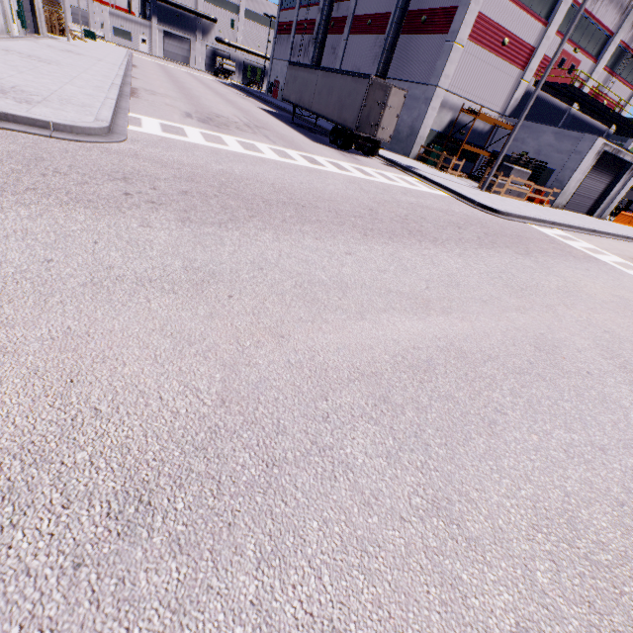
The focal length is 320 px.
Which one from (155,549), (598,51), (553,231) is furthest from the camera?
(598,51)

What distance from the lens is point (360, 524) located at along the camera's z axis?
224cm

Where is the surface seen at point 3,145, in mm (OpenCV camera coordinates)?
(-5973, -3255, 6039)

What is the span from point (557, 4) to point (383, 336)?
112 feet

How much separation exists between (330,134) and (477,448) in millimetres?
22849

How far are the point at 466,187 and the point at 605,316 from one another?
48.4 ft

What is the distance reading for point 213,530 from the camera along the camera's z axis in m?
1.98

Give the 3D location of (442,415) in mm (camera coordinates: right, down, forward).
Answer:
(1331, 1050, 3342)

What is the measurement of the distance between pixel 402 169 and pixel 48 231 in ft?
64.8

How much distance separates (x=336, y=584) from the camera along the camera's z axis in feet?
6.34

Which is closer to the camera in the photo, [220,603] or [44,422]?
[220,603]

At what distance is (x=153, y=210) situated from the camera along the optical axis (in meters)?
5.52

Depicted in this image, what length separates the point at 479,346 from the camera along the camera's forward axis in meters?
4.72

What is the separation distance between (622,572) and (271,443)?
9.62 feet

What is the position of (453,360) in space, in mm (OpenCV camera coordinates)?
(1836, 590, 4242)

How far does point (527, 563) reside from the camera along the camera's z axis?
2.34 metres

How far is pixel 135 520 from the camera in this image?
1.92 metres

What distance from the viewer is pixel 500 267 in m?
8.41

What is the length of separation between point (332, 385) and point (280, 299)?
5.11 ft

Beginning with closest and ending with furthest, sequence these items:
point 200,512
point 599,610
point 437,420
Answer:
point 200,512 → point 599,610 → point 437,420

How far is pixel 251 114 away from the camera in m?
23.3

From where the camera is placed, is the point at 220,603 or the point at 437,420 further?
the point at 437,420

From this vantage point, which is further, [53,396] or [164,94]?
[164,94]
